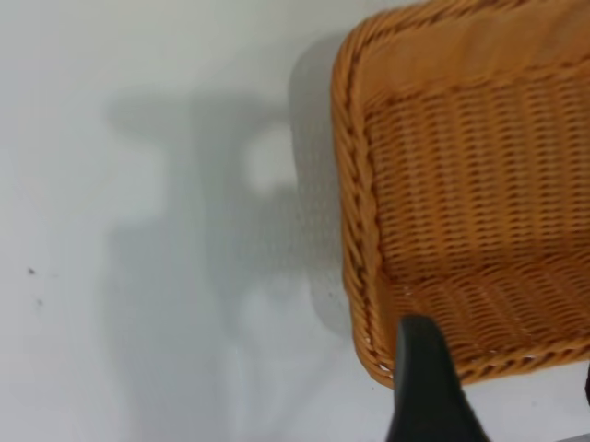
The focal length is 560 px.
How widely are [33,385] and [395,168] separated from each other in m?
0.276

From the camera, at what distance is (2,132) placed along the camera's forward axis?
13.66 inches

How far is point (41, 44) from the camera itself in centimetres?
34.2

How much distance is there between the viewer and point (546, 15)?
309 millimetres

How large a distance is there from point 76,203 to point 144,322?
0.089m

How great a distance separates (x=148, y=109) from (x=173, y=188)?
0.052m

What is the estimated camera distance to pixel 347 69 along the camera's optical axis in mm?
277

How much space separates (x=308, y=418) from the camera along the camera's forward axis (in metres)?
0.403

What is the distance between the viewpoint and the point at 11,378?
1.216 ft

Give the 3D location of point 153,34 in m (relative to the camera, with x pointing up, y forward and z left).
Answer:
(0.119, 0.350, 0.091)

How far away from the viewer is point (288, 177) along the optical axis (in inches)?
14.78

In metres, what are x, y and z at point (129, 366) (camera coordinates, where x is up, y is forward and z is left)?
(-0.093, 0.380, 0.115)

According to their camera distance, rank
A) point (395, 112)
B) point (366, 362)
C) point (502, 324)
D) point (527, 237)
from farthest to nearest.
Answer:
point (527, 237)
point (395, 112)
point (502, 324)
point (366, 362)

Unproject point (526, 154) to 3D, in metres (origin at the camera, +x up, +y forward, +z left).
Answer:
(0.049, 0.380, -0.151)

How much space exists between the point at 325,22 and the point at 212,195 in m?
0.133

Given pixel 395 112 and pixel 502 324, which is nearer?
pixel 502 324

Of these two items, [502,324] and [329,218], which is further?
[329,218]

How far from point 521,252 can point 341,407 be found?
0.167 meters

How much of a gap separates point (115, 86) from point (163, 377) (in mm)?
193

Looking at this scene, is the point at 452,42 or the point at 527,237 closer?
the point at 452,42

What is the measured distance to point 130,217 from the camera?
36.5 centimetres

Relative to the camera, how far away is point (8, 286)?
14.24 inches

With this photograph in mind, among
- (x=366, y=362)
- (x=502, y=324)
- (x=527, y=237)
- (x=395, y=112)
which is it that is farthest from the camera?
(x=527, y=237)
